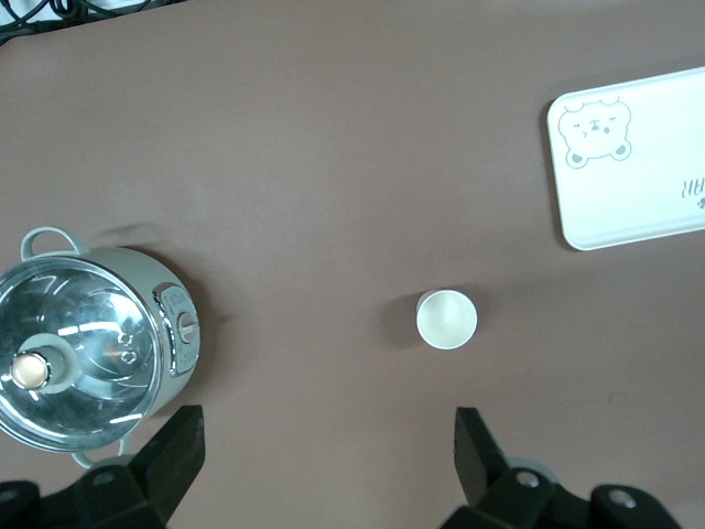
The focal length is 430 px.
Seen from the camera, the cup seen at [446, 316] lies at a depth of 56 cm.
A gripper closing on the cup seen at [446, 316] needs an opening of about 8 cm.
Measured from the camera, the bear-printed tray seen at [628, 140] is 60 cm away.
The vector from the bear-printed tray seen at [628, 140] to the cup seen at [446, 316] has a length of 37 cm.
